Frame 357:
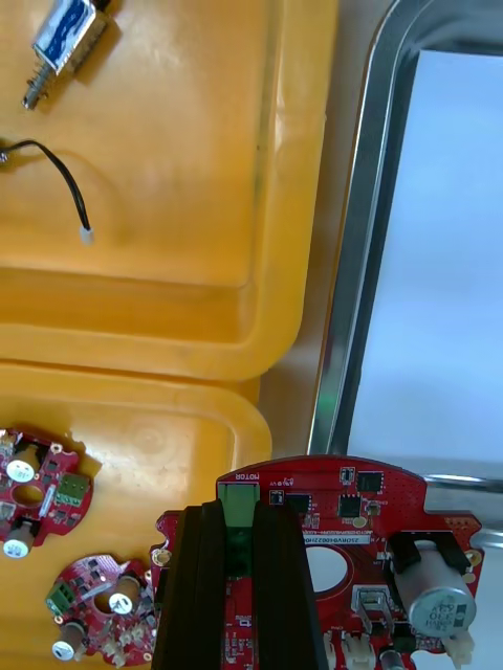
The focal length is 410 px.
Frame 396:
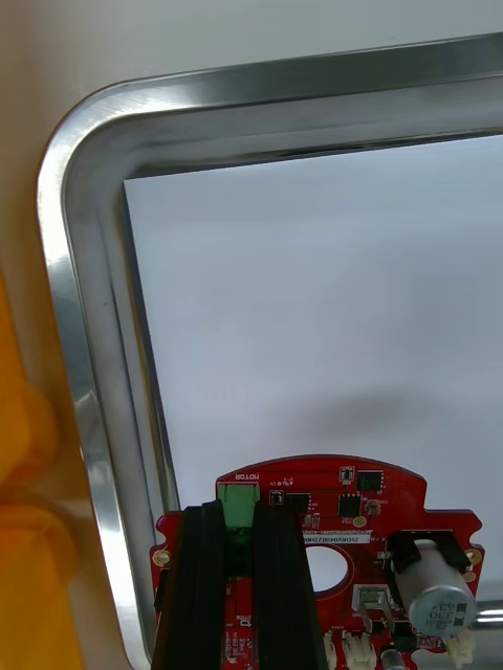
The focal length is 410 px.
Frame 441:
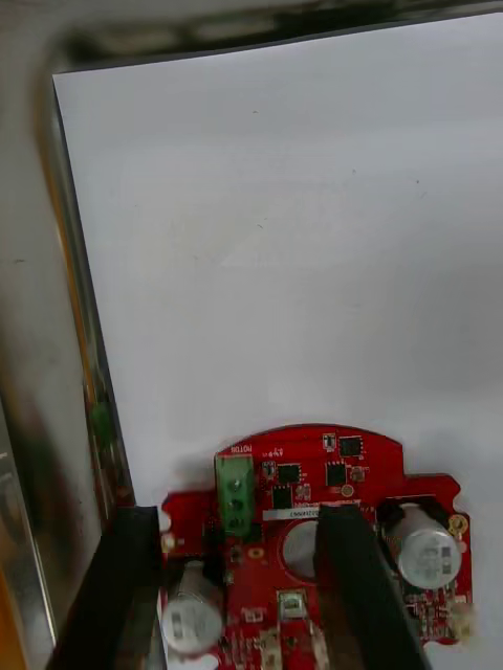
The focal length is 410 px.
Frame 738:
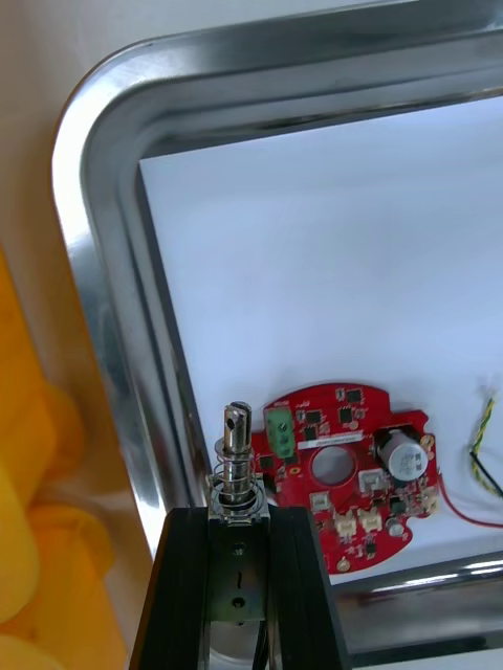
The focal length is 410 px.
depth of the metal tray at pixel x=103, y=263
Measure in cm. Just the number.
12.9

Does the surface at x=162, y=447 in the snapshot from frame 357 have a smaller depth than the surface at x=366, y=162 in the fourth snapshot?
nope

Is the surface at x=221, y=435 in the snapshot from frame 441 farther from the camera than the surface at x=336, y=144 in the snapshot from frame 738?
nope

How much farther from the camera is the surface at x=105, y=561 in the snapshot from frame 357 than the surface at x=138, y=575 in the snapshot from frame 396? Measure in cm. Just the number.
10.6

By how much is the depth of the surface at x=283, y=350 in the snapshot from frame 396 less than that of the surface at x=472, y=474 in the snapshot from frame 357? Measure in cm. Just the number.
6.4

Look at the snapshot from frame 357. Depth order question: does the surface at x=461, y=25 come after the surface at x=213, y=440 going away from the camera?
nope

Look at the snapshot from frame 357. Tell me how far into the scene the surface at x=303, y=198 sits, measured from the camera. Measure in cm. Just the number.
13.2

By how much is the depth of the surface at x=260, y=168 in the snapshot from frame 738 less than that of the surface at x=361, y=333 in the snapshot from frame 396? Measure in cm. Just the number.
2.2

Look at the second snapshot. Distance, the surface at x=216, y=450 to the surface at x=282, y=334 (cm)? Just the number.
6.0

